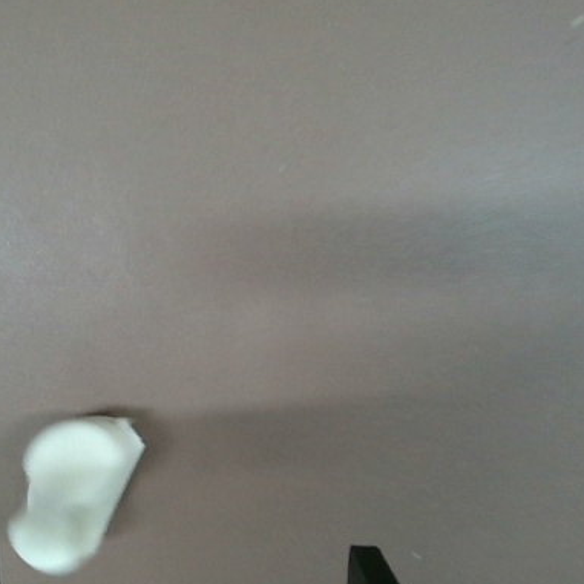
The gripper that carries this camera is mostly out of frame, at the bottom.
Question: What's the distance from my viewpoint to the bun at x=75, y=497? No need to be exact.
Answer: 0.26m

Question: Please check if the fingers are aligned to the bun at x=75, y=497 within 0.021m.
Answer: no

